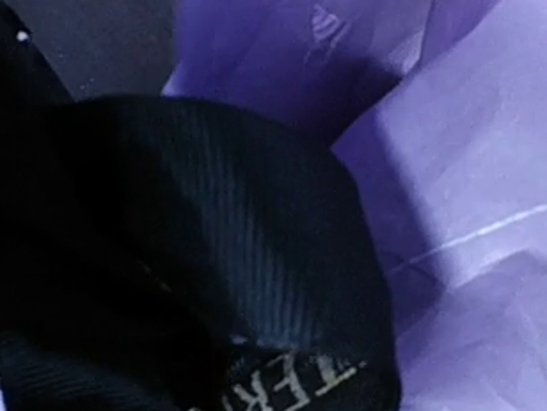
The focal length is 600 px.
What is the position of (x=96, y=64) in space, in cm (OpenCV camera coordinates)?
(-7.5, -6.0, 24.4)

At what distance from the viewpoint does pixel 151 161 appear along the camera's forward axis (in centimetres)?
6.8

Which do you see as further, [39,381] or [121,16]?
[121,16]

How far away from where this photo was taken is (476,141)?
0.277 feet

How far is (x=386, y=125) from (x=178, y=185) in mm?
39

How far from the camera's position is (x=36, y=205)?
66 mm

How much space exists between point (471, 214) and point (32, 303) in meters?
0.060

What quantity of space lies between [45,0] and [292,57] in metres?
0.210

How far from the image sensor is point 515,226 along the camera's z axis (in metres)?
0.081

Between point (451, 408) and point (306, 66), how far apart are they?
7.4cm

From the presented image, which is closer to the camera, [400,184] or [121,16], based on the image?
[400,184]

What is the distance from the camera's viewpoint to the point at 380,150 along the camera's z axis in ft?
0.304

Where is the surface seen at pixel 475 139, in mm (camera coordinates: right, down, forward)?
(29, -9, 85)

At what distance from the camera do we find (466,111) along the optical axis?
0.282 feet

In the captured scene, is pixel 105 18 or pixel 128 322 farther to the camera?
pixel 105 18

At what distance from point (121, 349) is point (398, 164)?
1.91 inches

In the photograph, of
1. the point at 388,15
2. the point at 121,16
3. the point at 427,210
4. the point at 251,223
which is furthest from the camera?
the point at 121,16

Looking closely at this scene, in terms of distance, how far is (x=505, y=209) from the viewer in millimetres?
82

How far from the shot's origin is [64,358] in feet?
0.233

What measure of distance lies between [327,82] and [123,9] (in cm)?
15.9

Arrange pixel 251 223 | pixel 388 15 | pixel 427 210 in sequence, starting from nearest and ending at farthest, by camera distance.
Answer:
pixel 251 223
pixel 427 210
pixel 388 15

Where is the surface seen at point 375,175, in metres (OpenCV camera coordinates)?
(0.016, -0.005, 0.092)

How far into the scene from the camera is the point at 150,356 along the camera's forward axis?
0.079 metres
